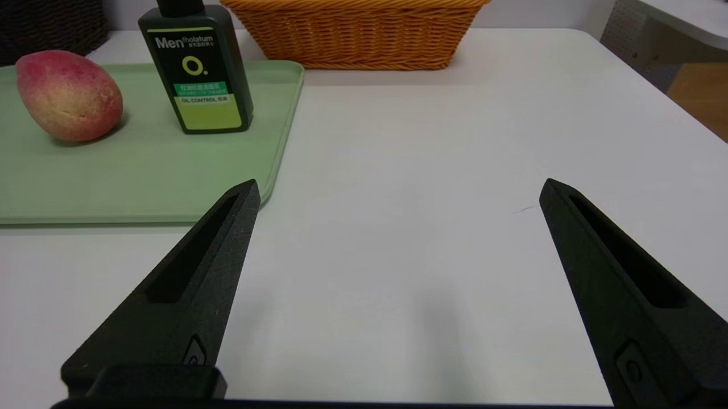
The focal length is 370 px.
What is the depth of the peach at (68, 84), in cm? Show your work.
Physical size ≈ 7.6 cm
Endpoints: (65, 51), (75, 141)
Apparent size = sqrt((75 - 65)^2 + (141 - 51)^2) = 91 px
Distance from the camera = focal length * physical size / apparent size = 370 * 7.6 / 91 = 30.9 cm
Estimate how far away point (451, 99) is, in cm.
39.7
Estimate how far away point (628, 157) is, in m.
0.32
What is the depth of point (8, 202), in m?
0.28
